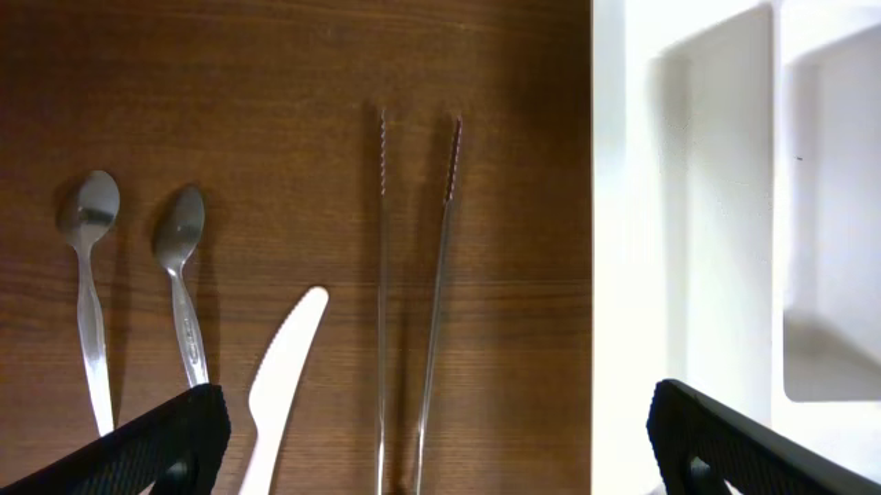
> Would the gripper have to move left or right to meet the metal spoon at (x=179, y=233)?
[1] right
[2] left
2
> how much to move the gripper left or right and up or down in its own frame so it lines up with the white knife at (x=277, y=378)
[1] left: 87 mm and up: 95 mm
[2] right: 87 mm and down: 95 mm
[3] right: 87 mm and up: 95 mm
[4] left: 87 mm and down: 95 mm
4
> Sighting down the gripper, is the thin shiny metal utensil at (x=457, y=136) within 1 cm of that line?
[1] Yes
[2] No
2
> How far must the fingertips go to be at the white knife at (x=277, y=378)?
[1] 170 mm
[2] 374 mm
1
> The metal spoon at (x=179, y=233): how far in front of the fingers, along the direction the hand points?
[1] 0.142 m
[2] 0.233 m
1
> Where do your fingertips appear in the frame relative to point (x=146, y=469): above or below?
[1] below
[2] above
2
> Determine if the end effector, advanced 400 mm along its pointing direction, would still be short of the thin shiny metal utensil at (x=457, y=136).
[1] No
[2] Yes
1
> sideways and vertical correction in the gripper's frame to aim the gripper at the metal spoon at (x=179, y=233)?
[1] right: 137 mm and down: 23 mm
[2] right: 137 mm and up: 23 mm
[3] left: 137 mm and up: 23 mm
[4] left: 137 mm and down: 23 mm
4
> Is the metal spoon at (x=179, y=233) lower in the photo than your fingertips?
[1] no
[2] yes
1
